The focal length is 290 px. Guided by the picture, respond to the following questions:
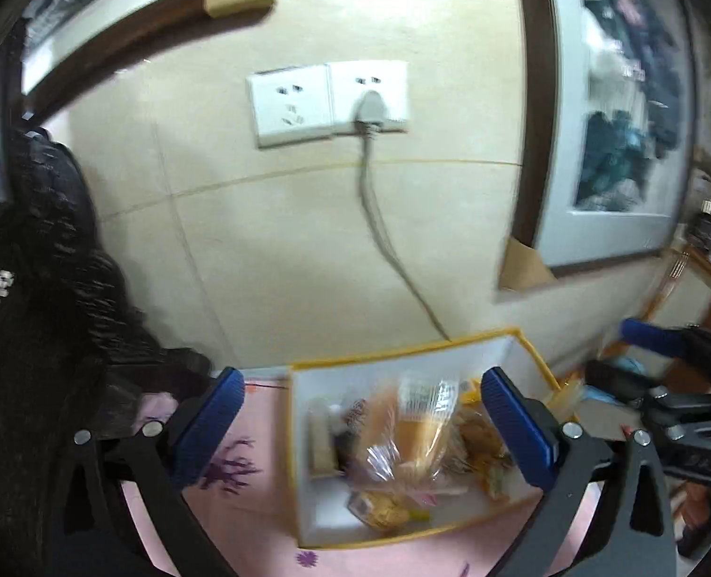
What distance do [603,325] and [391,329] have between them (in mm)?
722

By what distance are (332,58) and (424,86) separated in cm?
11.2

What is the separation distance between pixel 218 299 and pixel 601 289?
33.20 inches

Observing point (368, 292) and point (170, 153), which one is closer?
point (170, 153)

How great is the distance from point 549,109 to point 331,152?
0.958 feet

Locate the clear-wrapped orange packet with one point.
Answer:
(421, 427)

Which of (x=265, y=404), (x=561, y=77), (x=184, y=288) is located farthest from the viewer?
(x=265, y=404)

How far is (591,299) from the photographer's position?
0.557 m

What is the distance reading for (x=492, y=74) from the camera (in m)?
0.263

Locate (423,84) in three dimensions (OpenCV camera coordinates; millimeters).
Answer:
(78, -237, 271)

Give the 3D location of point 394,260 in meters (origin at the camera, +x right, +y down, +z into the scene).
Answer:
(0.055, -0.039, 0.410)

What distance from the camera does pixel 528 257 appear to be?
0.378 metres

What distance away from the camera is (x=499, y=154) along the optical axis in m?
0.331

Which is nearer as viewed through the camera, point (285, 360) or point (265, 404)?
point (265, 404)

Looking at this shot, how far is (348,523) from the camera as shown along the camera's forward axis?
0.276 m

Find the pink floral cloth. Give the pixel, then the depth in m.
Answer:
(247, 462), 0.350 m

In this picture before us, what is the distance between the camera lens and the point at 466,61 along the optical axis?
0.252m

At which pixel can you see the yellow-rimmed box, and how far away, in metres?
[411, 358], 0.372 metres

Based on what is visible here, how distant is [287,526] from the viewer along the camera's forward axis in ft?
0.900

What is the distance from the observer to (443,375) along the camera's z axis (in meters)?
0.408
